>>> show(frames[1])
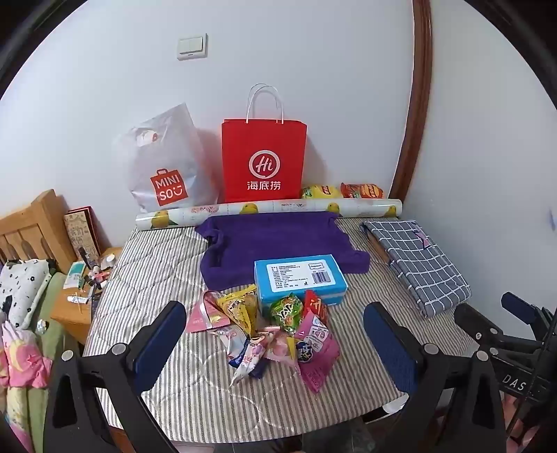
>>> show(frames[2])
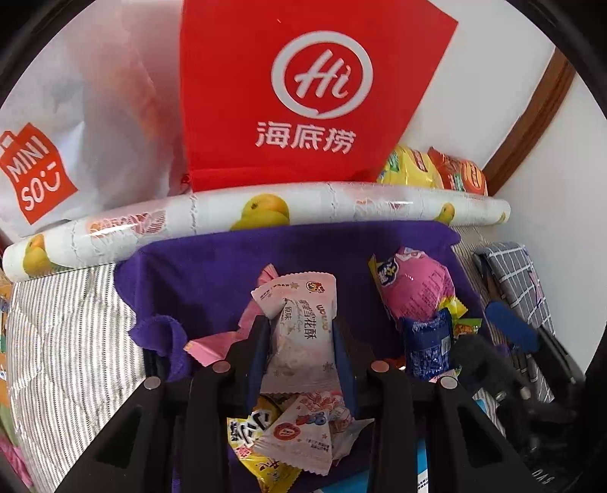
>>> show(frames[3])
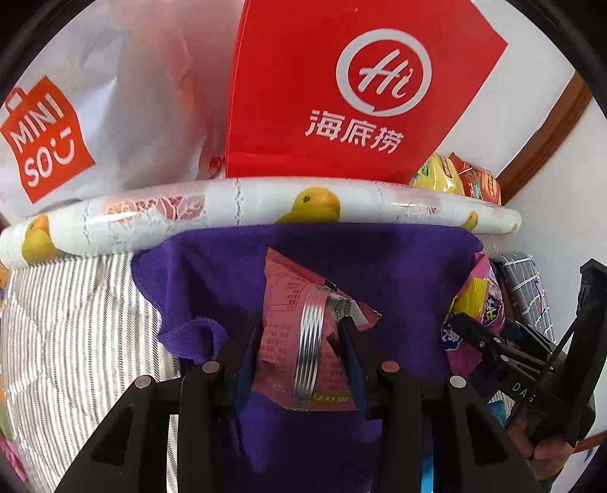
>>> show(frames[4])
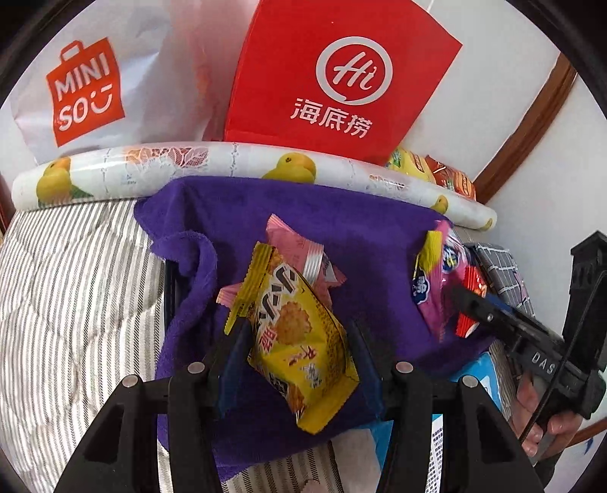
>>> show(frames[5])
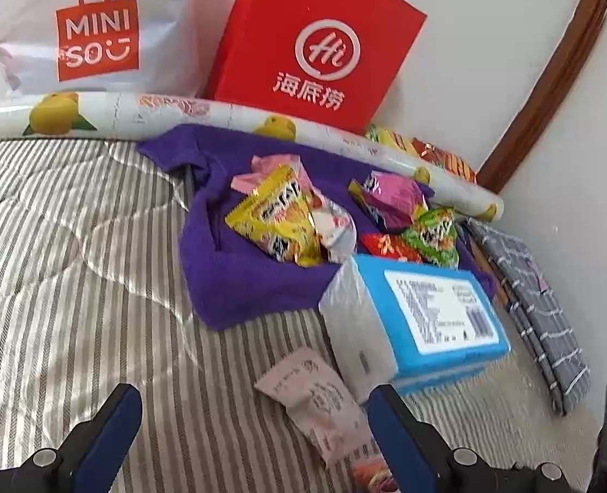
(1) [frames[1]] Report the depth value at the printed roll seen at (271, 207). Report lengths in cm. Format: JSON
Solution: {"answer_cm": 58.3}
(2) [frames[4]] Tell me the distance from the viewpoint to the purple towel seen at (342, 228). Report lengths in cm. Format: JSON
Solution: {"answer_cm": 24.9}
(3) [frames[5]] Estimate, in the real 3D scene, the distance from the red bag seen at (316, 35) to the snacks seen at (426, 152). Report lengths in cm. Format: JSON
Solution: {"answer_cm": 36.4}
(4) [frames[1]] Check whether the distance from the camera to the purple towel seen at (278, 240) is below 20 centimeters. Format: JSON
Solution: {"answer": false}
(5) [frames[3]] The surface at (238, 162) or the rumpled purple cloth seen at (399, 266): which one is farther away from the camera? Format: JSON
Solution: {"answer": "rumpled purple cloth seen at (399, 266)"}
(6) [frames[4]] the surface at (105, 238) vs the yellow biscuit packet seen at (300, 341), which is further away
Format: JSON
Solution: {"answer": "surface at (105, 238)"}
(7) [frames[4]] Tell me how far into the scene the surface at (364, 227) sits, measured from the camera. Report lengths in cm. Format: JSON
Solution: {"answer_cm": 26.1}
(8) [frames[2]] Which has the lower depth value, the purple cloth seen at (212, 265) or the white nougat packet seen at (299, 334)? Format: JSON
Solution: {"answer": "white nougat packet"}
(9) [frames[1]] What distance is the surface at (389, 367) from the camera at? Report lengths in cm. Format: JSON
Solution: {"answer_cm": 7.1}
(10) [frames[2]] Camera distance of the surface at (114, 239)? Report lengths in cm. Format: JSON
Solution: {"answer_cm": 14.9}
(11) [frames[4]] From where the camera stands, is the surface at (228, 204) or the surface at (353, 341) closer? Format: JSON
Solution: {"answer": "surface at (353, 341)"}
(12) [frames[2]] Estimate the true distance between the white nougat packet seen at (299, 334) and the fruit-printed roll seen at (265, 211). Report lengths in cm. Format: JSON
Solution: {"answer_cm": 11.2}
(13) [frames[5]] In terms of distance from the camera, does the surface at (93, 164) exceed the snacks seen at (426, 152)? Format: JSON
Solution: {"answer": false}
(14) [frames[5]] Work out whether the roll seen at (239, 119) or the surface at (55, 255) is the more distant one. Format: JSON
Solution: {"answer": "roll seen at (239, 119)"}
